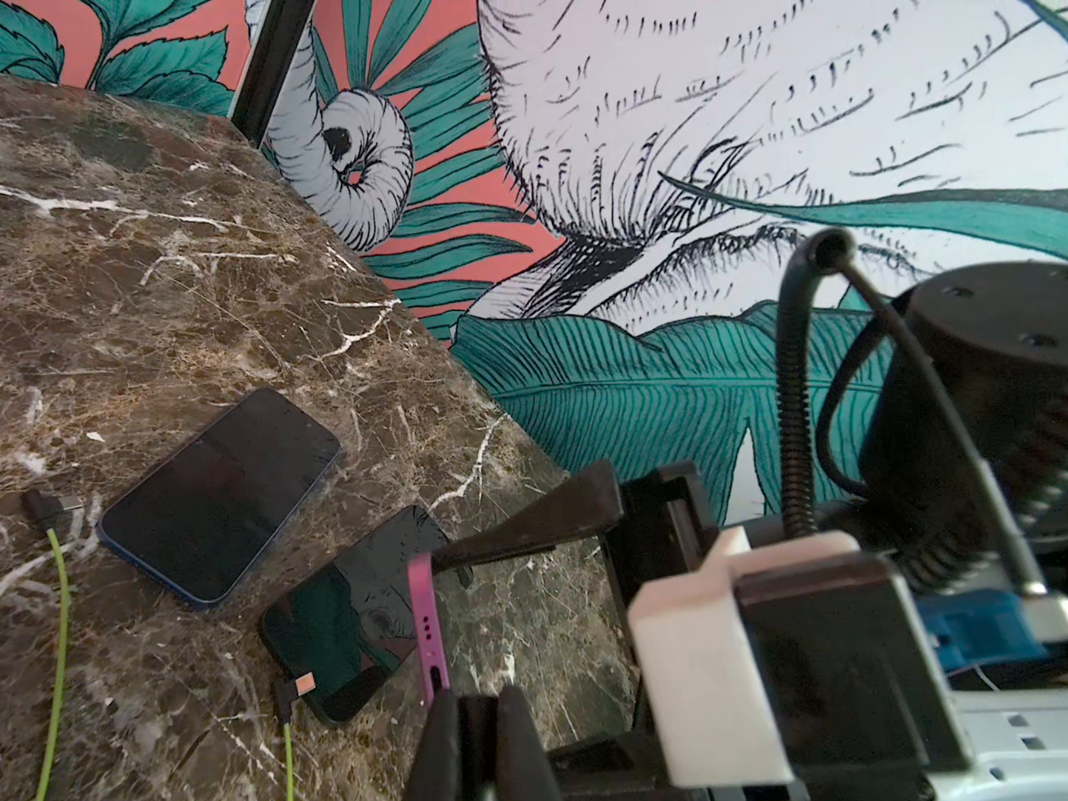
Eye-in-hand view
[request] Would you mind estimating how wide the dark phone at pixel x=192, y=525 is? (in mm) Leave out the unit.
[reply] 72
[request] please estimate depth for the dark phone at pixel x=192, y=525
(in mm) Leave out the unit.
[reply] 270
